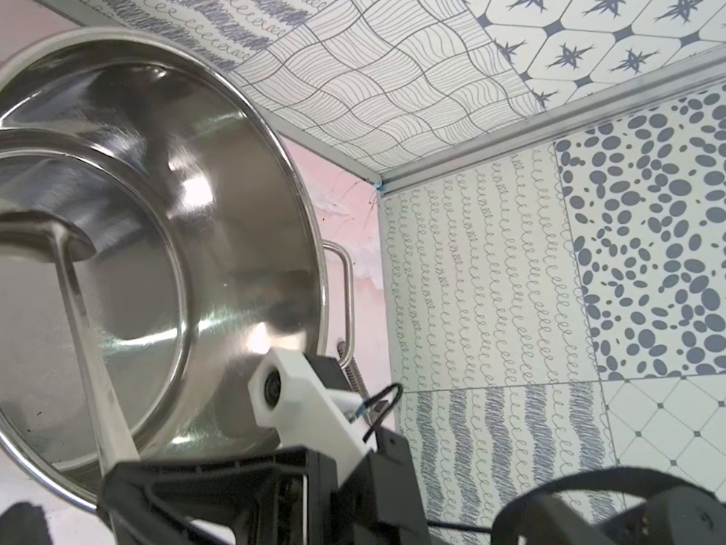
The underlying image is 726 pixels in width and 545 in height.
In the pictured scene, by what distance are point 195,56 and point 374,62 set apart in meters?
0.328

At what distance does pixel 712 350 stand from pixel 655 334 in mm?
54

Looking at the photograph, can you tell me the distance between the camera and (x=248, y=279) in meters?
0.425

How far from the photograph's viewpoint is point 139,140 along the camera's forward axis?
38.2 centimetres

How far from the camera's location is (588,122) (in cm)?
74.3

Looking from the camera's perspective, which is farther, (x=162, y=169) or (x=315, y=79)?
(x=315, y=79)

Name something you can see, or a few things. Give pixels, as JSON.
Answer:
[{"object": "all-steel ladle", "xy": [75, 320]}]

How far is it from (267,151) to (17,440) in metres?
0.251

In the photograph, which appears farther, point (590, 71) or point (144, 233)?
point (590, 71)

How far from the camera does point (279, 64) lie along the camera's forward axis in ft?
1.893

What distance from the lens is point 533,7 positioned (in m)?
0.550

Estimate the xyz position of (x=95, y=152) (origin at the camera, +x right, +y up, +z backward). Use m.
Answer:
(-0.231, 0.097, -0.397)

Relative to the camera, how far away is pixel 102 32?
0.256 metres

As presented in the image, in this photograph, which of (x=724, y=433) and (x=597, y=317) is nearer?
(x=724, y=433)

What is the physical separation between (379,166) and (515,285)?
0.287 m

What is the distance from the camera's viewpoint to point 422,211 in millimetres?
885

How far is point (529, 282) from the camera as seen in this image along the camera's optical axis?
767mm

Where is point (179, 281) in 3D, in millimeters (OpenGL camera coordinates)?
(-179, -7, -462)
